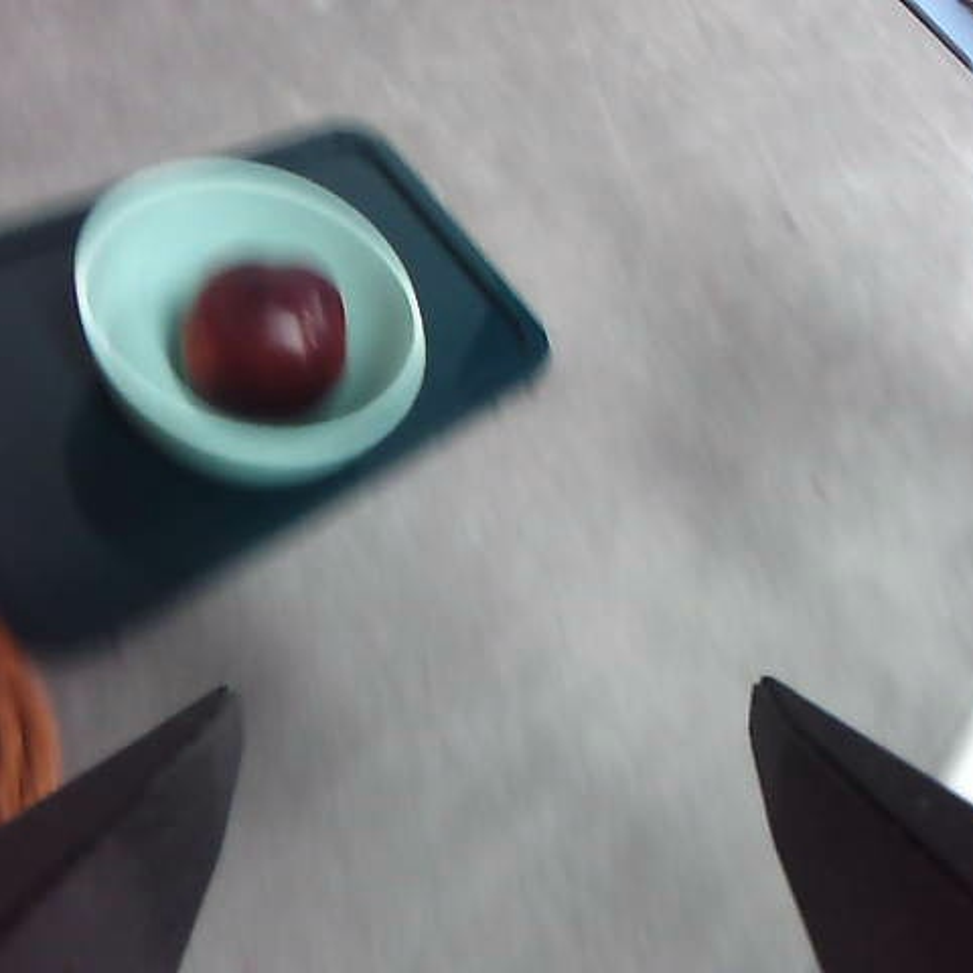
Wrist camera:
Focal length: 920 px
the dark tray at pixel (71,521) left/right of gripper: left
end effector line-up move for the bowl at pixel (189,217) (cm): left: 12.1, up: 4.4
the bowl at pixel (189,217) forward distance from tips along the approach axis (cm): 26.7
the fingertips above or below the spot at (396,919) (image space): above
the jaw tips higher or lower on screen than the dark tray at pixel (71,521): lower
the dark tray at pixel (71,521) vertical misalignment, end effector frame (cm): down: 5.4
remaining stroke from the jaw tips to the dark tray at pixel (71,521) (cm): 19.6
